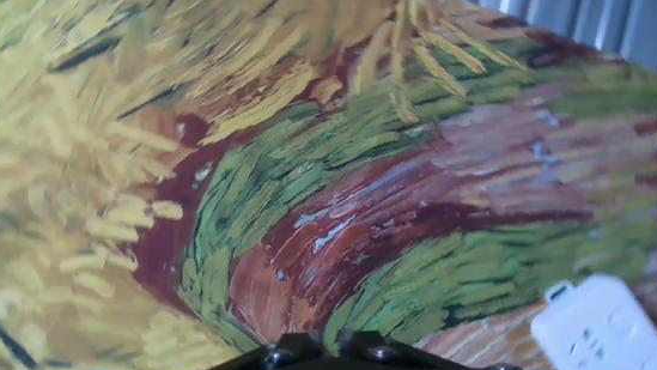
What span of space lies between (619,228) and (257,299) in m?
0.287

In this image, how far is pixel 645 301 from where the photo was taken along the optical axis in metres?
0.416

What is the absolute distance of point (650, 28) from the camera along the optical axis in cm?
42.5

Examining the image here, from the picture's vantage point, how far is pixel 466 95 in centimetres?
42.4

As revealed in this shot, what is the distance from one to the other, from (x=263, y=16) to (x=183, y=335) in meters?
0.256

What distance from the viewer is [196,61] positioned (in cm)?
42.7

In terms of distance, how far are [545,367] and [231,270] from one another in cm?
25.3

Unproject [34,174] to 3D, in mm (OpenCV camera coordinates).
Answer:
(-227, -8, 425)

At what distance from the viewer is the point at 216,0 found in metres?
0.429

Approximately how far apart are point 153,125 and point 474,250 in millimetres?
268

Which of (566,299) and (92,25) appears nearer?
(566,299)

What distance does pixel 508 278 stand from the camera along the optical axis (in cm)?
41.6

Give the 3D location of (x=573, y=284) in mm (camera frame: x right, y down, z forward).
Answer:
(190, 77, 416)

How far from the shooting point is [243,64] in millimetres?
427

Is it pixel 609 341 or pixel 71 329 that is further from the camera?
pixel 71 329

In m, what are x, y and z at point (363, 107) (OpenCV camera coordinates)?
(0.027, -0.061, 0.425)

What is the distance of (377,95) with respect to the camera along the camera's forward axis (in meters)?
0.425

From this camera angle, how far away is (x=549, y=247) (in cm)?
41.8

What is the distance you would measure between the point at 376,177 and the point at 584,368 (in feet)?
0.671

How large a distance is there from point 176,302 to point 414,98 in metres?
0.244

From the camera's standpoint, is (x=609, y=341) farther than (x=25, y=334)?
No
